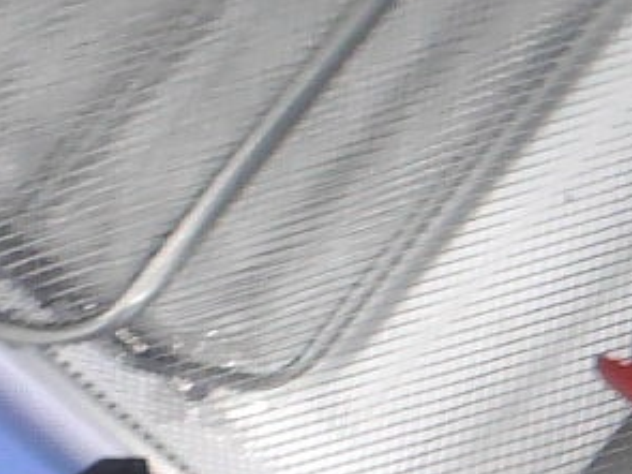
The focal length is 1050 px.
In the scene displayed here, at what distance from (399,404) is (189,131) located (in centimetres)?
12.5

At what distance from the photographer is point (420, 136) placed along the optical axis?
38.6 centimetres

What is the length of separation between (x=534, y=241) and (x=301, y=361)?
9.7 centimetres

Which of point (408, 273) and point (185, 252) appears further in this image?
point (408, 273)

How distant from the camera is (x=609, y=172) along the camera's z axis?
0.369 m

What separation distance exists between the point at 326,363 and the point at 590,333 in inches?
3.83

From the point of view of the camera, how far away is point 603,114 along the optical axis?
372 mm

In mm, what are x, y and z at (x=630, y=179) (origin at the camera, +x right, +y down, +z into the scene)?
(113, -21, 368)

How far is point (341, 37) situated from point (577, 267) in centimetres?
16.7

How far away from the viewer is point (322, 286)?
0.391 m

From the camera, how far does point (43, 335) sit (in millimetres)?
233

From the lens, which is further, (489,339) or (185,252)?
(489,339)

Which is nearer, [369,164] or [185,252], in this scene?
[185,252]

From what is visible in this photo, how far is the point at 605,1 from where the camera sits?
0.376m

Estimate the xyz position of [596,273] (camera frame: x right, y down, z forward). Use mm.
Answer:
(100, 13, 367)

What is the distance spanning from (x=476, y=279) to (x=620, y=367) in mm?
122

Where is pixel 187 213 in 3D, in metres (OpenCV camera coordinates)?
(-0.028, -0.005, 0.242)

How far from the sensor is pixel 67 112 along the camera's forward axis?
39.5 centimetres

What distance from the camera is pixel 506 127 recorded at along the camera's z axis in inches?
14.93

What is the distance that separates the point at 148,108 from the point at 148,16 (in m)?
0.034

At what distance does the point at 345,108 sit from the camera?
1.257 feet
